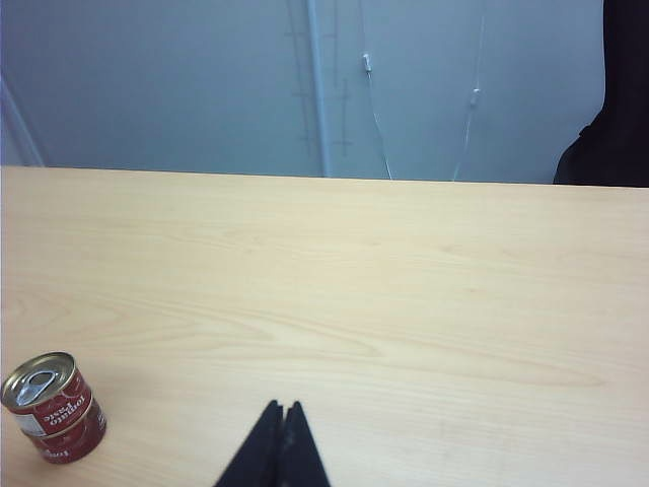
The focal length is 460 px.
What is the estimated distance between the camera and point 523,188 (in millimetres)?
709

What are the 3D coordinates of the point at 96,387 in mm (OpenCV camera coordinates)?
(-220, 137, 437)

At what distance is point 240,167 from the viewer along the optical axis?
2.240 meters

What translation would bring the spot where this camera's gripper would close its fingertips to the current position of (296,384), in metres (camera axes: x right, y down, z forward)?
(-0.022, 0.093, 0.327)

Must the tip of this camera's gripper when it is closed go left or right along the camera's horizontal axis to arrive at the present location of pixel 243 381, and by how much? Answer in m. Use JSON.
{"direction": "left", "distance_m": 0.071}

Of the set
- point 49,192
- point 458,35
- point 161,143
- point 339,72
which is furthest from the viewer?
point 161,143

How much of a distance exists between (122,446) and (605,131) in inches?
57.39

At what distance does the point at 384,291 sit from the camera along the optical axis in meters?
0.524

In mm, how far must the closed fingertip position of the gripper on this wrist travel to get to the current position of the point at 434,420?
320

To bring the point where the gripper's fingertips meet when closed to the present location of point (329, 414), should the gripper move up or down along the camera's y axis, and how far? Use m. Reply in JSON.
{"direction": "down", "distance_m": 0.109}

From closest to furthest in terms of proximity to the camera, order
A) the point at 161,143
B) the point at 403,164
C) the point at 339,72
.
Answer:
the point at 339,72 → the point at 403,164 → the point at 161,143

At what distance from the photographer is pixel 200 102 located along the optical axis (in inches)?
81.83

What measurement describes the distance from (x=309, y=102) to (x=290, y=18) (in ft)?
1.092

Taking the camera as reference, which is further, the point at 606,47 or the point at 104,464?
the point at 606,47

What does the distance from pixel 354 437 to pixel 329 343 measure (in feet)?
0.351

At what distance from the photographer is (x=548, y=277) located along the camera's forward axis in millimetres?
525

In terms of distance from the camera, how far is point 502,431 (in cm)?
36.9

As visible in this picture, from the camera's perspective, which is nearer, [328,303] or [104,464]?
[104,464]

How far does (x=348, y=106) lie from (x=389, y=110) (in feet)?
0.583

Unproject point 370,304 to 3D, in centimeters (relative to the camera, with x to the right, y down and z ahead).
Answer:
(4.4, 6.9, 50.7)

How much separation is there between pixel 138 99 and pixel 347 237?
1.858 meters

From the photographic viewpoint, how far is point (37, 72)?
7.050ft

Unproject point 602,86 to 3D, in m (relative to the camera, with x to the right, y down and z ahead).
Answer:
(0.988, -0.563, 1.678)

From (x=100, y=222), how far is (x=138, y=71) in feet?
5.216

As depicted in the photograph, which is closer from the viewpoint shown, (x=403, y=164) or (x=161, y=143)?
(x=403, y=164)

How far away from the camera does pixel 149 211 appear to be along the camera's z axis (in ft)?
2.392

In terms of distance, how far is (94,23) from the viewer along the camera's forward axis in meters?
1.957
